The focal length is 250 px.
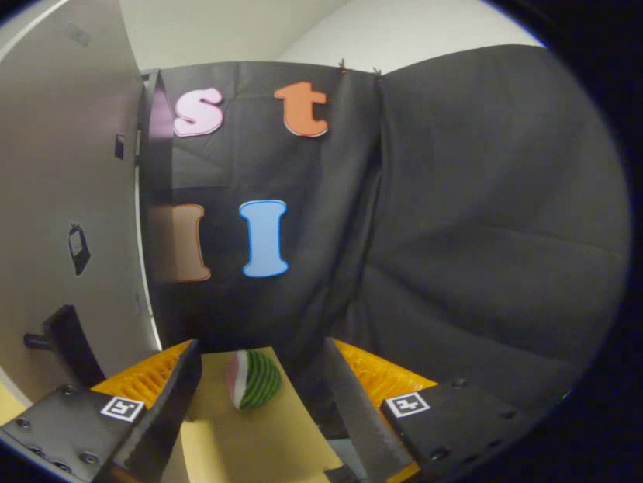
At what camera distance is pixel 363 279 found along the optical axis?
1134mm

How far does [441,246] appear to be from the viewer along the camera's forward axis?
78.7 cm

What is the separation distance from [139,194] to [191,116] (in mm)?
739

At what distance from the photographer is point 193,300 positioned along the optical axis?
100.9 cm

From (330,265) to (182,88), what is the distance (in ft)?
3.754

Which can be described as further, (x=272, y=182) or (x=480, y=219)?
(x=272, y=182)

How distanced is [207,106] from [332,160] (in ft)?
2.011

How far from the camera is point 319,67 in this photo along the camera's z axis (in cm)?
96.4

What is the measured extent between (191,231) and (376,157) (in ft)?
2.882

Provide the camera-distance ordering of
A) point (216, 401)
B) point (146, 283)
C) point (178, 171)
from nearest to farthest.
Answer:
point (146, 283) < point (216, 401) < point (178, 171)

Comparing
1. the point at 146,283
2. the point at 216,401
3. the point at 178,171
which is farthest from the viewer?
the point at 178,171

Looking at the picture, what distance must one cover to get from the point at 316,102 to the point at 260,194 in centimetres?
56.0

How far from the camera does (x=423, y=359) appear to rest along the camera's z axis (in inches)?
31.90

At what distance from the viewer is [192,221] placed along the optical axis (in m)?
0.949

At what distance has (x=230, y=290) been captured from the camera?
1043 mm

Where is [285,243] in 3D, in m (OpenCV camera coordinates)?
(-0.153, 0.009, 1.068)

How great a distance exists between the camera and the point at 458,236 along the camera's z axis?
729 mm

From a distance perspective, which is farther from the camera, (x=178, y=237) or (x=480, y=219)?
(x=178, y=237)

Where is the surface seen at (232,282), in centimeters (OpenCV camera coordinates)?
(-38.1, 20.5, 104.0)

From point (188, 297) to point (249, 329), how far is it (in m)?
0.334

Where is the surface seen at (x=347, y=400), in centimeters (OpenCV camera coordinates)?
(1.7, 8.5, 9.9)

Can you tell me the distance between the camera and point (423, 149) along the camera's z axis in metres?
0.807
